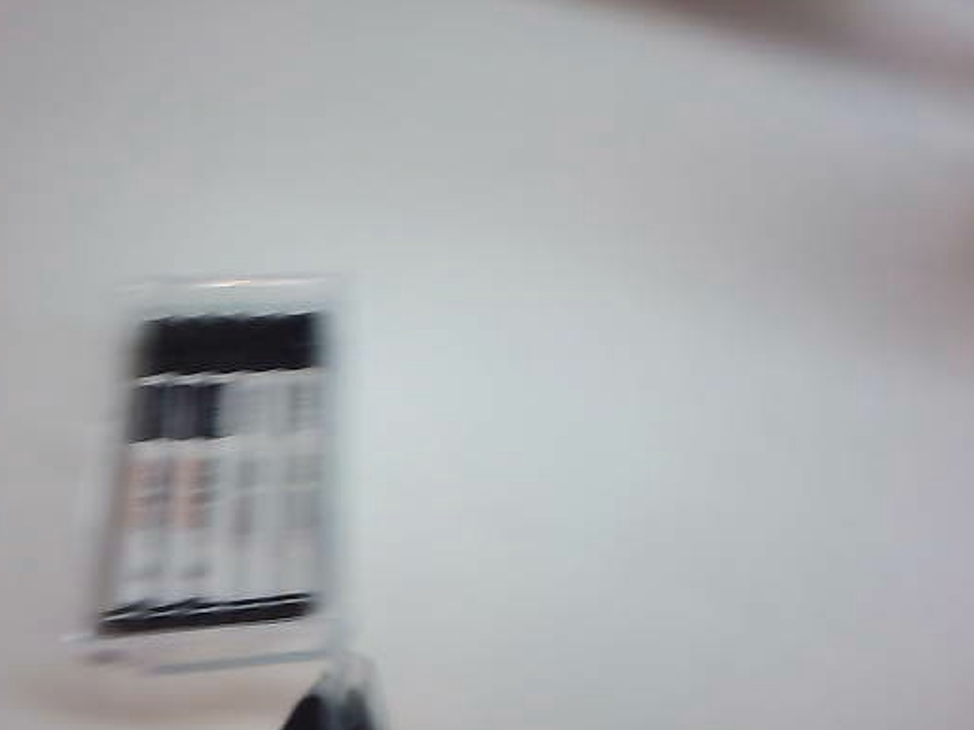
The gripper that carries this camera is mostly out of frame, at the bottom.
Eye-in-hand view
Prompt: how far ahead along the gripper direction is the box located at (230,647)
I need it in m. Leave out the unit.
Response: 0.176

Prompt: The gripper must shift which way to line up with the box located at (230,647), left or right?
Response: left

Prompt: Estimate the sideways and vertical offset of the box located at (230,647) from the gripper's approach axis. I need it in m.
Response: 0.068 left, 0.195 down

